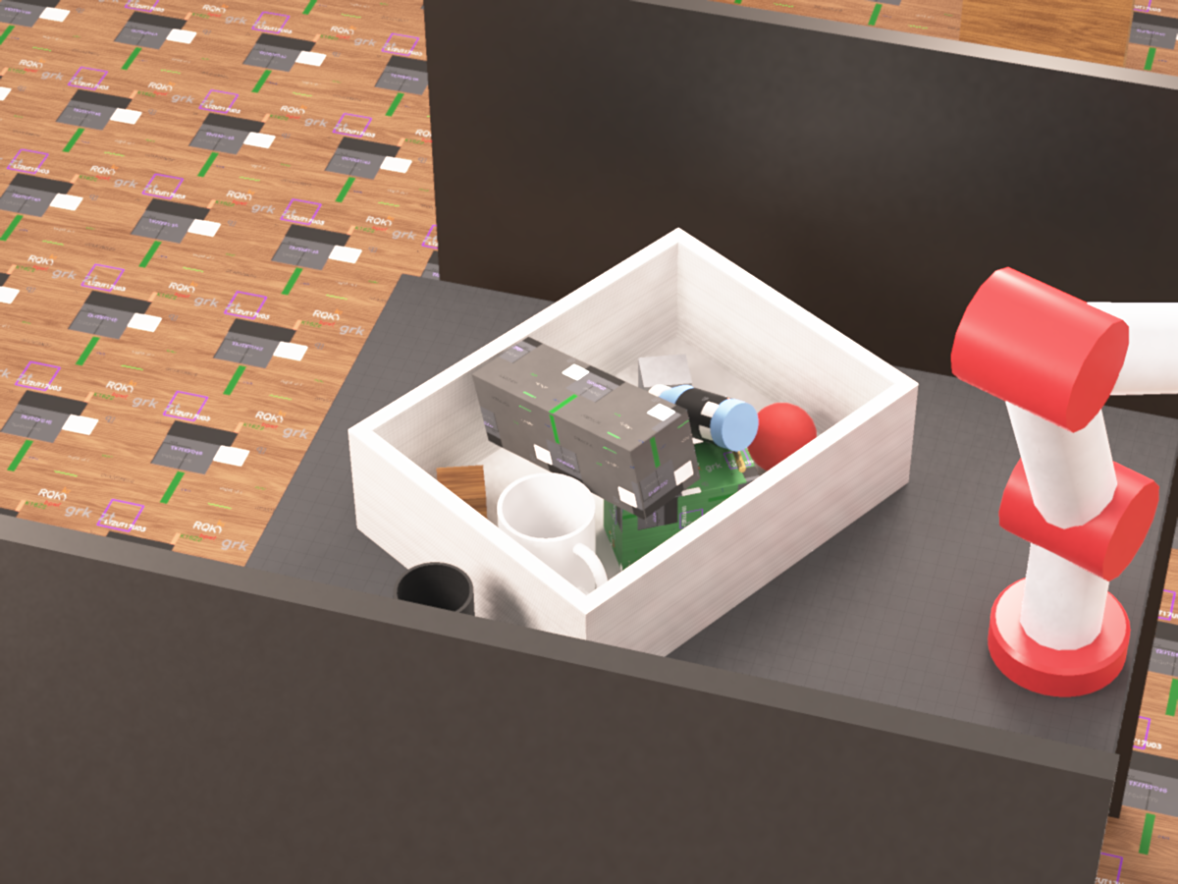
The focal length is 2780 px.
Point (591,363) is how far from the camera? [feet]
8.5ft
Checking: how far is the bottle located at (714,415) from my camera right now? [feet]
7.8ft
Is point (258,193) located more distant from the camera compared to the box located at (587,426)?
yes
